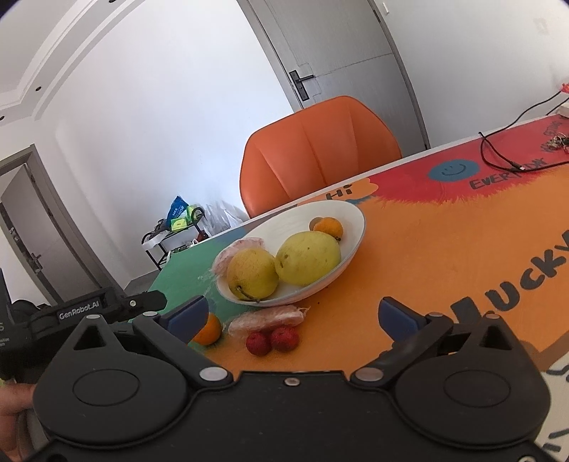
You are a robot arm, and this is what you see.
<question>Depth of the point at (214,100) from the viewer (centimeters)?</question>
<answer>168.7 cm</answer>
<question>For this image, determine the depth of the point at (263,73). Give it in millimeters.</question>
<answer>1592 mm</answer>
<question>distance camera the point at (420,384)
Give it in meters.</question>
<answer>0.049 m</answer>
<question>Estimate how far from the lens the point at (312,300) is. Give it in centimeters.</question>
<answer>28.3 cm</answer>
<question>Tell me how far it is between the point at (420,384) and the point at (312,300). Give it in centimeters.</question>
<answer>23.7 cm</answer>
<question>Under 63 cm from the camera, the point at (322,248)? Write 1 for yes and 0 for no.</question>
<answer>1</answer>
